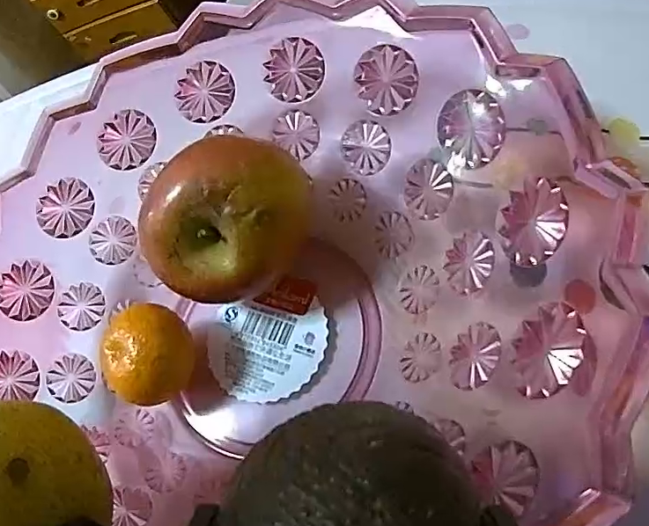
- In this image, which is closer: the spot at (103, 53) or the spot at (217, 192)?
= spot at (217, 192)
- Compare the depth of the spot at (175, 8) and the spot at (89, 174). Which is farther?
= spot at (175, 8)
- What's the distance to the spot at (545, 208) from the camera position? (Unit: mm) A rough figure will do.
= 158
